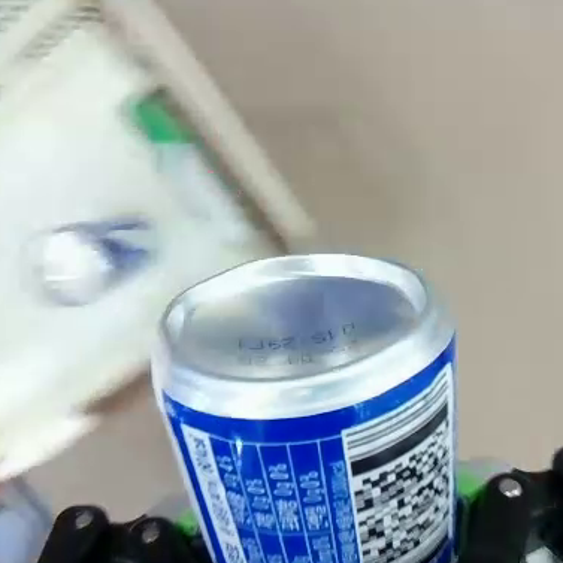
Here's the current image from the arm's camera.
### narrower than 3 cm, the can @ x=91, y=256?
no

### How far into the scene is the can @ x=91, y=256, counting from the camera?
44.3 cm

